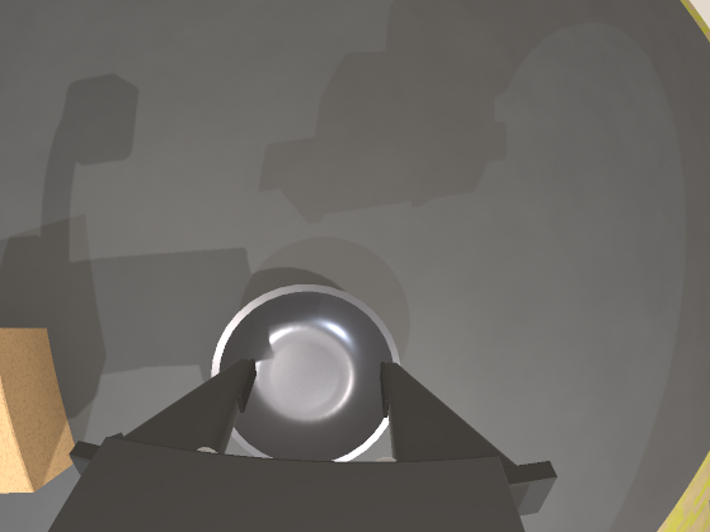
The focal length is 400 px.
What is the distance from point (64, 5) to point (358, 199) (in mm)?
235

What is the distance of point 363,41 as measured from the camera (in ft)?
0.69

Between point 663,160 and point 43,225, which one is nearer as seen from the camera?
point 43,225

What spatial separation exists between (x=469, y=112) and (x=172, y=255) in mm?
180

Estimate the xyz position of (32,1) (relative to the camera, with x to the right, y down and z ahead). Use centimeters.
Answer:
(-21.8, -18.2, 16.7)

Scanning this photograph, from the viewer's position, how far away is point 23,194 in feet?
0.52

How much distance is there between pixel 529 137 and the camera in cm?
22.5

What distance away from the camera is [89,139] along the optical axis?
169mm

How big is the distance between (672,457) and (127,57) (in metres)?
0.47

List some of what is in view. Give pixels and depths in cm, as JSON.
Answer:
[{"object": "box", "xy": [0, 410], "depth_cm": 10.3}, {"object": "bowl", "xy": [309, 373], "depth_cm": 17.4}]

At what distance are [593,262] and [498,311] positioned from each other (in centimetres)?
8.2

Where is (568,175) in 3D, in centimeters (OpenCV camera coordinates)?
(13.7, -5.7, 22.9)

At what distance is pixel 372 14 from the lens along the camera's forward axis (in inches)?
8.45

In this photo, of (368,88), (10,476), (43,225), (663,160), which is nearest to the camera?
(10,476)

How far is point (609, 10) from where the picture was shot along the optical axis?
0.28 m

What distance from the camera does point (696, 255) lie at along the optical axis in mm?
256

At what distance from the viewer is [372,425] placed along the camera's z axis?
0.16 metres
